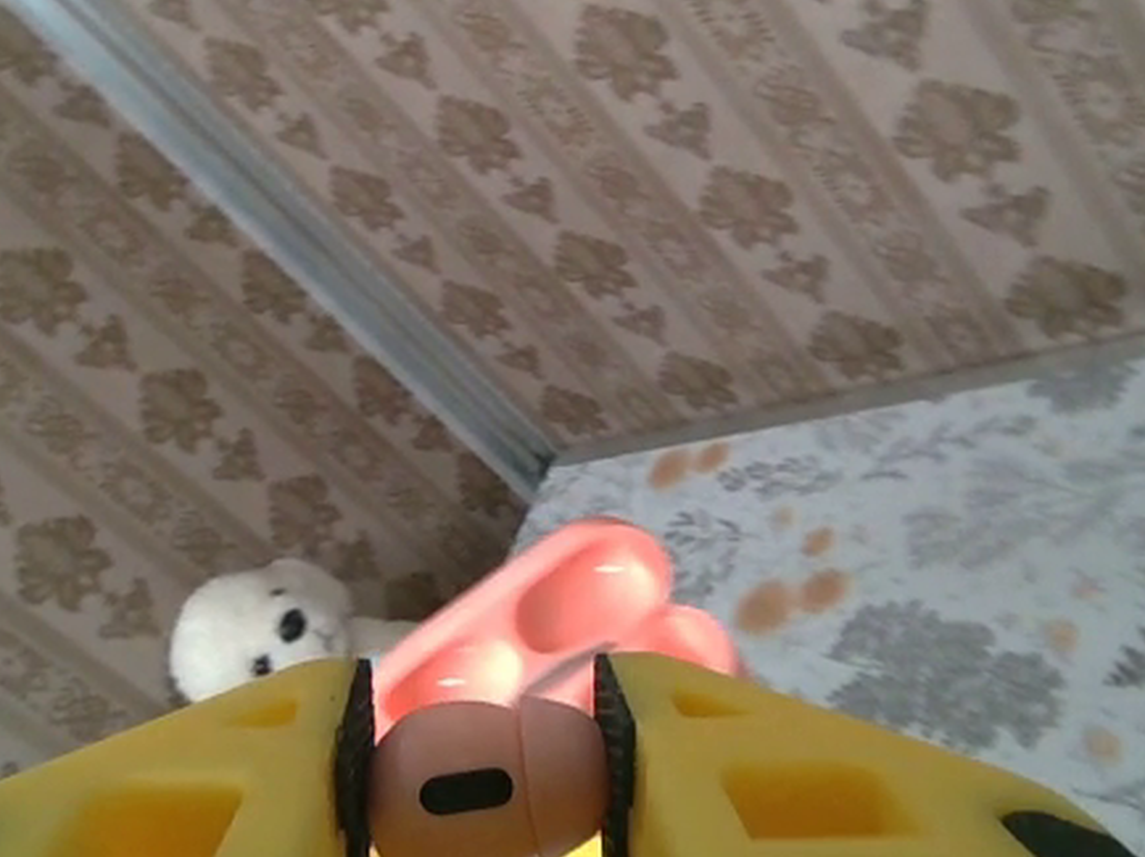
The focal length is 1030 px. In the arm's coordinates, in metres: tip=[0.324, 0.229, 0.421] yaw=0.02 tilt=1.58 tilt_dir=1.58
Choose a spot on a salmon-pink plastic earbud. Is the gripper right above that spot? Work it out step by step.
Salmon-pink plastic earbud: at (484, 789)
Where the gripper would land: (485, 705)
Gap right in the picture ≈ 0.000 m
Gap up in the picture ≈ -0.010 m
Picture right, in the arm's axes = (cos(yaw), sin(yaw)) = (cos(0.02), sin(0.02)) = (1.000, 0.020)
Picture up, in the arm's axes = (-sin(yaw), cos(yaw)) = (-0.020, 1.000)
Move = gap right · picture right + gap up · picture up = 0.000 · (1.000, 0.020) + (-0.010) · (-0.020, 1.000) = (0.000, -0.010) m
Goal = tip + move = (0.324, 0.229) + (0.000, -0.010) = (0.324, 0.219) m
Distance to move = √(0.000² + (-0.010)²) = 0.010 m
Lined up (within 0.02 m)? 0.010 < 0.02, so yes
